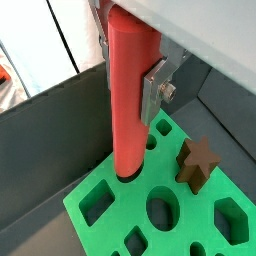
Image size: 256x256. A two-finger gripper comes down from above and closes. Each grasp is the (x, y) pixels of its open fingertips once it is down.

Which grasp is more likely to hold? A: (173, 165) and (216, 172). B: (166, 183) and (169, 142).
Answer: A

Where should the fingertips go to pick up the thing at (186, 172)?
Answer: [[173, 146], [213, 185]]

